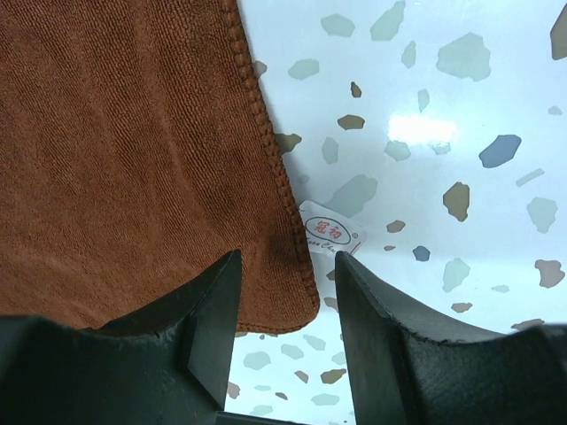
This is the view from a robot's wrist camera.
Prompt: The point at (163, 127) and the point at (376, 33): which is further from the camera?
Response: the point at (163, 127)

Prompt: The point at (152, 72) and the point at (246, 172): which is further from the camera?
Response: the point at (246, 172)

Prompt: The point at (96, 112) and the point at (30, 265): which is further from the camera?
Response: the point at (30, 265)

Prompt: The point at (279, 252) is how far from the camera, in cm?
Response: approx. 16.5 centimeters

